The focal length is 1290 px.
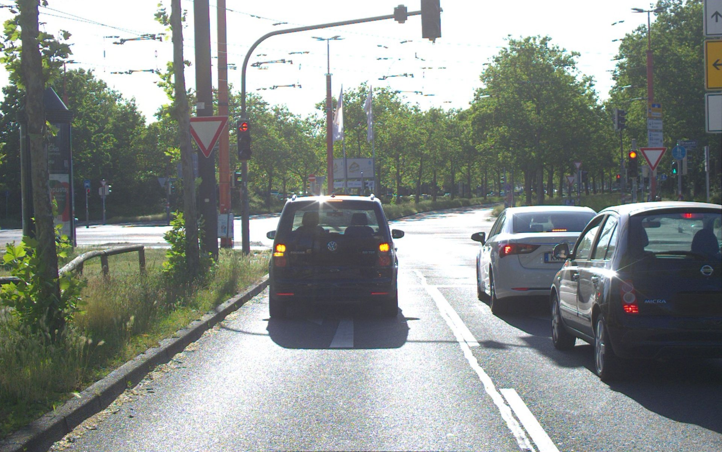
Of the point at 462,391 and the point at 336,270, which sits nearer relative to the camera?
the point at 462,391

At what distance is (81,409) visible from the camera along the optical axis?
8.72 metres

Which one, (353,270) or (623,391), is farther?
(353,270)

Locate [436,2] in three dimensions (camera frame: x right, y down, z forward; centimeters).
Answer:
(149, -438, 2542)

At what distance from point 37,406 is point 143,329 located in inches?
177

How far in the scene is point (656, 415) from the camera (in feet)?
30.7

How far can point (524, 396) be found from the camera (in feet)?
33.7

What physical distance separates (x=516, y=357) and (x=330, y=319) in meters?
4.64

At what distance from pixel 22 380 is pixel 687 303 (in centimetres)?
524

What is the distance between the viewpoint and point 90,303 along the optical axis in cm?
1241

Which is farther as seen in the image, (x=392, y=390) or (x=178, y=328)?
(x=178, y=328)

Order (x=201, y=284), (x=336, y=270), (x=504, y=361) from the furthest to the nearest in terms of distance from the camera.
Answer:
1. (x=201, y=284)
2. (x=336, y=270)
3. (x=504, y=361)

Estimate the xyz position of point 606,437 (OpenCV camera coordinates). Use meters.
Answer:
(1.61, 1.37, 8.43)

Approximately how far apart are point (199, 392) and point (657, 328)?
376cm

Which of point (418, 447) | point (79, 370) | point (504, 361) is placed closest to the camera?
point (418, 447)

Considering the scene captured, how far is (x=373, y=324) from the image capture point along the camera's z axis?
16.3 meters

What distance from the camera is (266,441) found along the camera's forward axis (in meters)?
8.33

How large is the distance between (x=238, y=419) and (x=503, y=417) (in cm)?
189

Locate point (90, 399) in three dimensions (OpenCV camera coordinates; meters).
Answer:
(-1.93, 1.23, 9.21)

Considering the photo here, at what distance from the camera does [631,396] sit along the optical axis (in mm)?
10310

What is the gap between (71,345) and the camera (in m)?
11.3

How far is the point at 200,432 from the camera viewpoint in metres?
8.69

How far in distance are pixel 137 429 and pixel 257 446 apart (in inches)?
39.2
